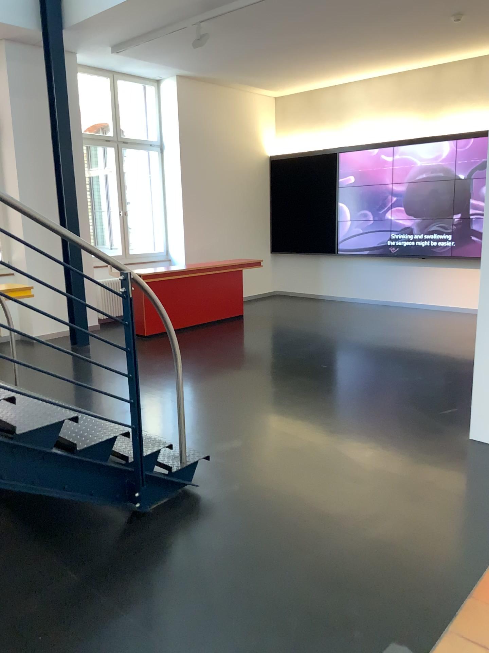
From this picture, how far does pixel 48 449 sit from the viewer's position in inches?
104

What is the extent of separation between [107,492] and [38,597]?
1.82 ft

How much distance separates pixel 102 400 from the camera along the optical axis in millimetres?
2654

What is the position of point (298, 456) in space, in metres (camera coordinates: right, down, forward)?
(0.37, 0.92, 3.67)

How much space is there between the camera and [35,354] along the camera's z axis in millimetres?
2367

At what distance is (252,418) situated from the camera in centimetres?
436

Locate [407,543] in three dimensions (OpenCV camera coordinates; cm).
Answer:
(81, 111, 270)

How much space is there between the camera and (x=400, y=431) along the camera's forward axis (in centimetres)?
402

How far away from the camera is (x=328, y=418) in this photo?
4.31 meters

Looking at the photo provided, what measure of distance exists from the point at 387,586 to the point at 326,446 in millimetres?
1448

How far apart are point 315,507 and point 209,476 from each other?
729 millimetres

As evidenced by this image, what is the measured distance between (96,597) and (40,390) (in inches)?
36.6

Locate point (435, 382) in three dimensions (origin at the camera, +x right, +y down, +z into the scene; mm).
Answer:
(1766, 581, 4996)

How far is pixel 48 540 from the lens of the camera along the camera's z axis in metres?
2.76

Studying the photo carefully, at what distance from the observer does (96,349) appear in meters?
2.56

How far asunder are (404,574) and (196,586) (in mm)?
948

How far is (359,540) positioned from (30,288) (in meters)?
1.98

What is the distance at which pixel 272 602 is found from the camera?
2.31 meters
